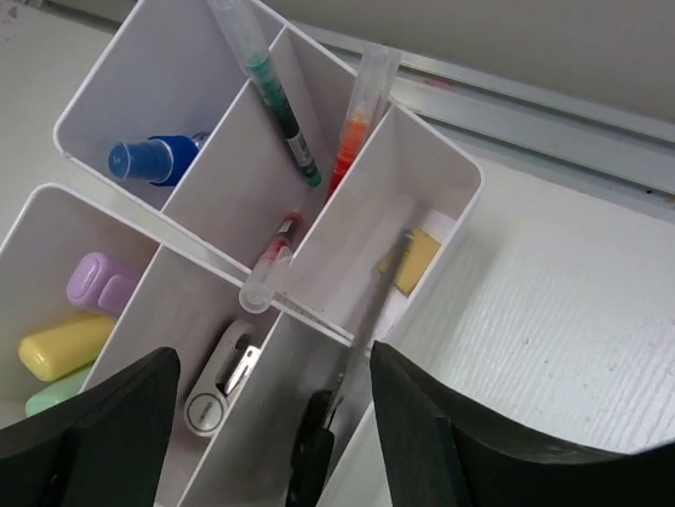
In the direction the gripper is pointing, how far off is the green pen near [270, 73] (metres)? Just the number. 0.106
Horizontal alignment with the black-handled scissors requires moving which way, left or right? right
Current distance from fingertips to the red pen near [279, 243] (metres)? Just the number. 0.075
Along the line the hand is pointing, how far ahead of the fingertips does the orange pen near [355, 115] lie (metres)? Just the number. 0.105
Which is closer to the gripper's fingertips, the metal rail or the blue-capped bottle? blue-capped bottle
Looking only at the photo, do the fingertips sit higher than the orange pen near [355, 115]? no
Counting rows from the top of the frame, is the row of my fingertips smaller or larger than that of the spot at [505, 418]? smaller
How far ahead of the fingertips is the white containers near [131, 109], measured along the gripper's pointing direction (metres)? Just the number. 0.112
